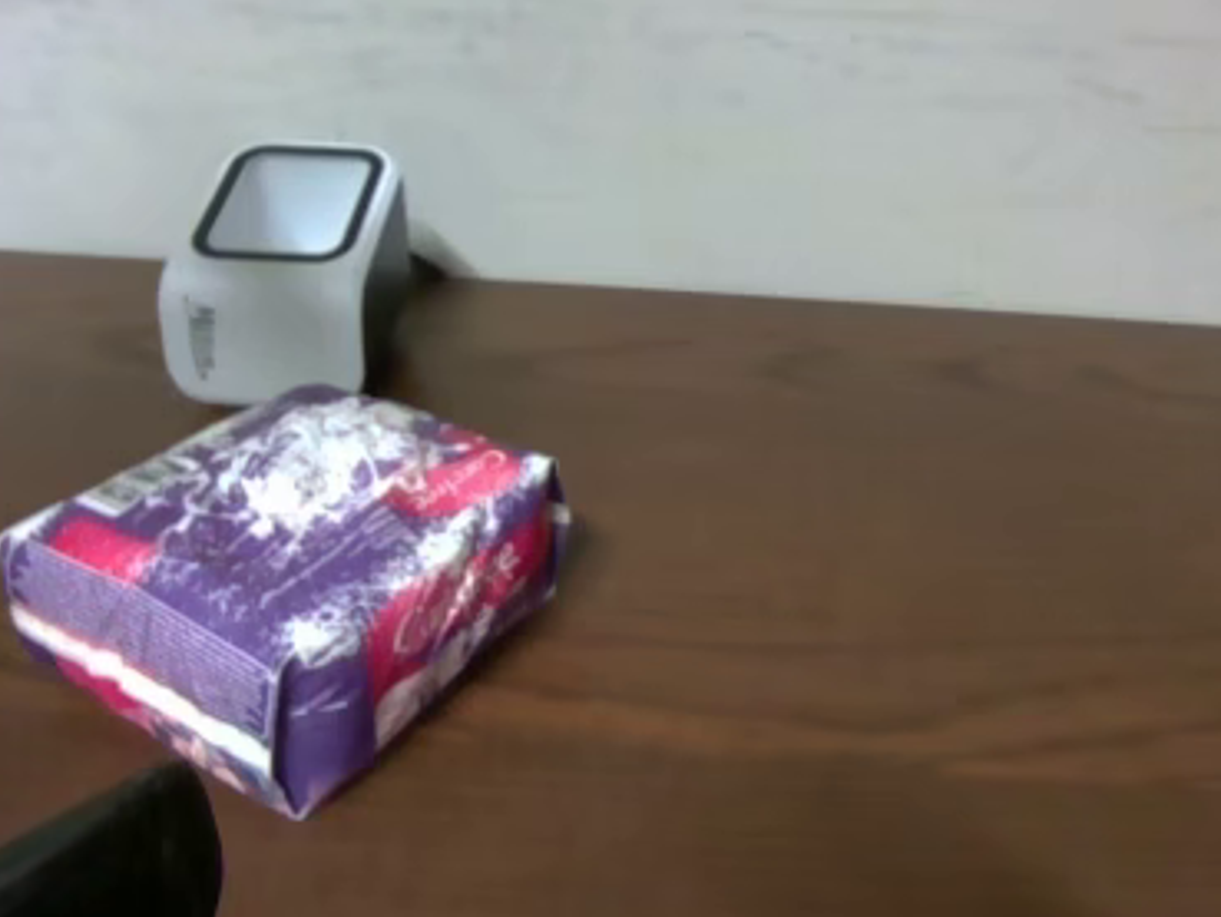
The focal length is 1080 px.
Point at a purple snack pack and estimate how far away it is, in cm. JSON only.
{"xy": [276, 580], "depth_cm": 28.8}
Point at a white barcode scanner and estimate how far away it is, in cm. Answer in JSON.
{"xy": [286, 283], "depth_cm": 45.2}
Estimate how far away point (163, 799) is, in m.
0.09
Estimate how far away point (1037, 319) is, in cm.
59.9
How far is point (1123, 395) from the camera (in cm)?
52.5
